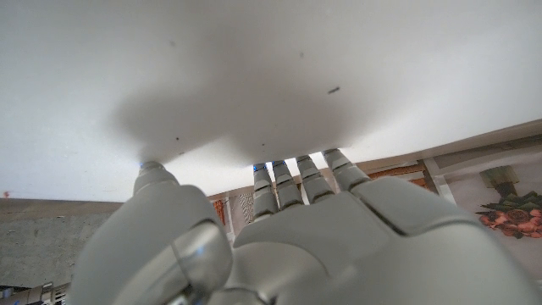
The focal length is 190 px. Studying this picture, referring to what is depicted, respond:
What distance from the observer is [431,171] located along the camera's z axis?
0.43m

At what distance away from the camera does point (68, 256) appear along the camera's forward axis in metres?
0.61

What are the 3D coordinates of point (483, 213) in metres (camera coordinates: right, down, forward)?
(0.421, 0.100, 0.365)

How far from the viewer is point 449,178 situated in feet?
1.33

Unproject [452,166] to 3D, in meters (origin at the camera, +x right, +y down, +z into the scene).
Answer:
(0.401, 0.018, 0.406)

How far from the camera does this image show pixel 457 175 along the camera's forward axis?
39.7cm

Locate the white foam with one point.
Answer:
[271, 69]

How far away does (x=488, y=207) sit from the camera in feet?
1.19

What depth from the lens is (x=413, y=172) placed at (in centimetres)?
44.7

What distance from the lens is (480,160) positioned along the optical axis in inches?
14.95

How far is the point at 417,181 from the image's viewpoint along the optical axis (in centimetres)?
43.8
